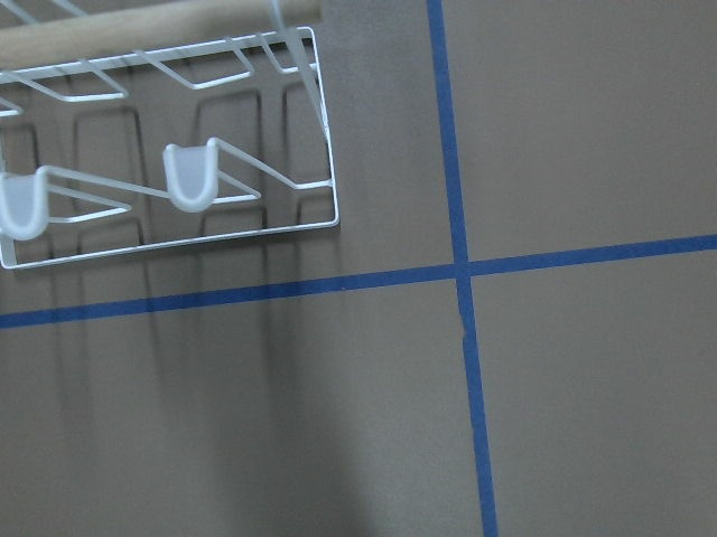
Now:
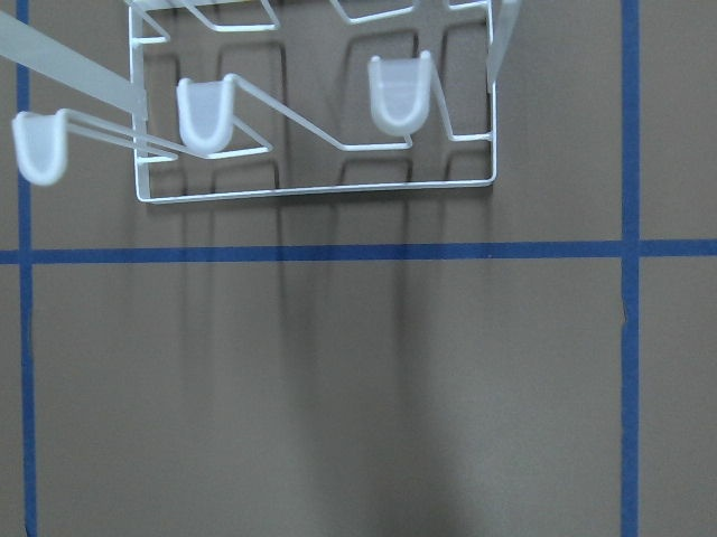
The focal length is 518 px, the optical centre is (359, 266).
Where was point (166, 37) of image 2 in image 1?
[17, 110]
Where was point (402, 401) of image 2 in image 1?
[279, 429]
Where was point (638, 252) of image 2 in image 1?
[468, 272]
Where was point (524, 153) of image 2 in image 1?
[364, 195]
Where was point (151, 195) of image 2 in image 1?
[17, 261]
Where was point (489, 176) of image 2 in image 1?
[333, 217]
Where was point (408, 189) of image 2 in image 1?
[260, 235]
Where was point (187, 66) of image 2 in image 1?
[44, 135]
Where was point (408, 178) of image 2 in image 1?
[263, 224]
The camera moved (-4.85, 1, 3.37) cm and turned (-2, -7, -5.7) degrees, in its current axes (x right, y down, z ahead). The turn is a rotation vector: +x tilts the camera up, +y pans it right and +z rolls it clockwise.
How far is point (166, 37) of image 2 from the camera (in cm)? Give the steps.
Same point in image 1: (17, 110)
Lens distortion: small
With the camera's turn undone = (17, 110) rotated by (2, 7, 5.7) degrees = (115, 73)
Disparity in x = 115 - 166 = -51 px
Pixels from centre = 115 - 359 = -244 px
Depth = (focal length * move right - pixels from centre * move ahead) / disparity = (518 * (-4.85) - (-244) * 3.37) / (-51) = (-2512.3 - (-822.28)) / (-51) = -1690.02 / (-51) = 33.1 cm
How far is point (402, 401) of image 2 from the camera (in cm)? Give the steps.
Same point in image 1: (279, 429)
Lens distortion: small
With the camera's turn undone = (279, 429) rotated by (2, 7, 5.7) degrees = (329, 402)
Disparity in x = 329 - 402 = -73 px
Pixels from centre = 329 - 359 = -30 px
Depth = (focal length * move right - pixels from centre * move ahead) / disparity = (518 * (-4.85) - (-30) * 3.37) / (-73) = (-2512.3 - (-101.1)) / (-73) = -2411.2 / (-73) = 33.0 cm
